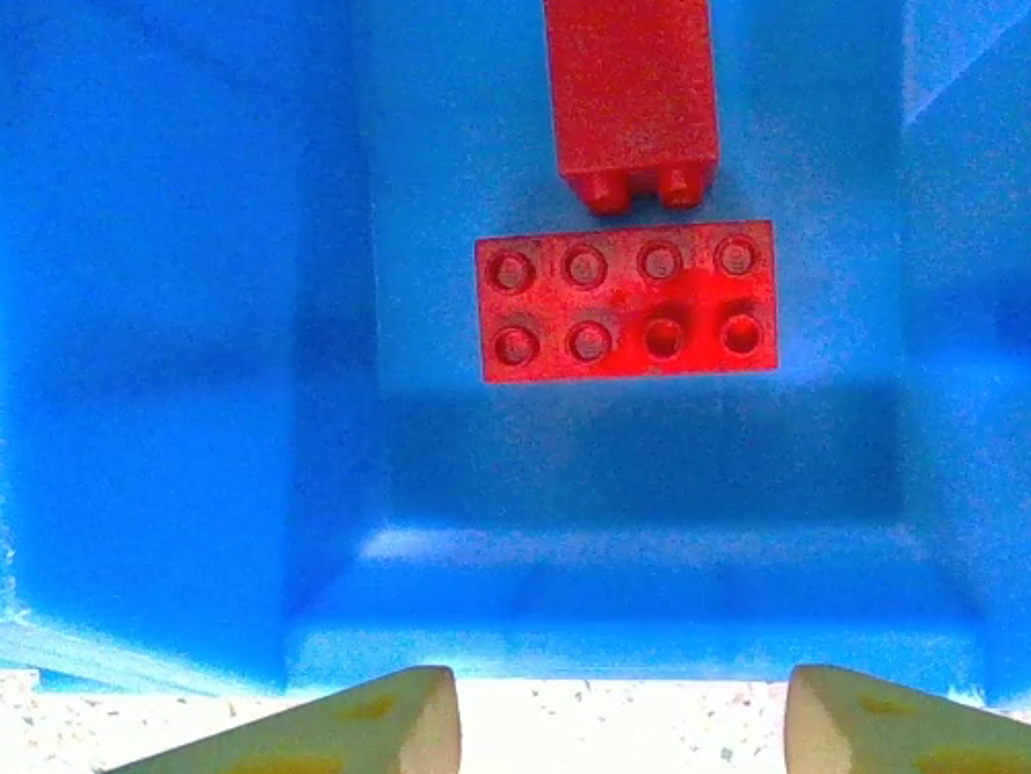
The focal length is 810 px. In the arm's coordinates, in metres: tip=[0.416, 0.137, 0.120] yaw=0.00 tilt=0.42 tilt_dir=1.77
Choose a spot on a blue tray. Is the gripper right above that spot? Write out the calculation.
Blue tray: at (243, 132)
Going straight down, the gripper lands at: (651, 560)
Gap right in the image ≈ -0.069 m
Gap up in the image ≈ 0.082 m
Image right, in the arm's axes = (cos(yaw), sin(yaw)) = (cos(0.00), sin(0.00)) = (1.000, 0.000)
Image up, in the arm's axes = (-sin(yaw), cos(yaw)) = (0.000, 1.000)
Move = gap right · image right + gap up · image up = -0.069 · (1.000, 0.000) + 0.082 · (0.000, 1.000) = (-0.069, 0.082) m
Target = tip + move = (0.416, 0.137) + (-0.069, 0.082) = (0.347, 0.219) m
Length of the move = √((-0.069)² + 0.082²) = 0.107 m
Lined up (within 0.02 m)? 0.107 ≥ 0.02, so no
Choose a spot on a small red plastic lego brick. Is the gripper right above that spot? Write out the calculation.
Small red plastic lego brick: at (627, 29)
Going straight down, the gripper lands at: (651, 560)
Gap right in the image ≈ -0.003 m
Gap up in the image ≈ 0.105 m
Image right, in the arm's axes = (cos(yaw), sin(yaw)) = (cos(0.00), sin(0.00)) = (1.000, 0.000)
Image up, in the arm's axes = (-sin(yaw), cos(yaw)) = (0.000, 1.000)
Move = gap right · image right + gap up · image up = -0.003 · (1.000, 0.000) + 0.105 · (0.000, 1.000) = (-0.003, 0.105) m
Target = tip + move = (0.416, 0.137) + (-0.003, 0.105) = (0.413, 0.242) m
Length of the move = √((-0.003)² + 0.105²) = 0.105 m
Lined up (within 0.02 m)? 0.105 ≥ 0.02, so no
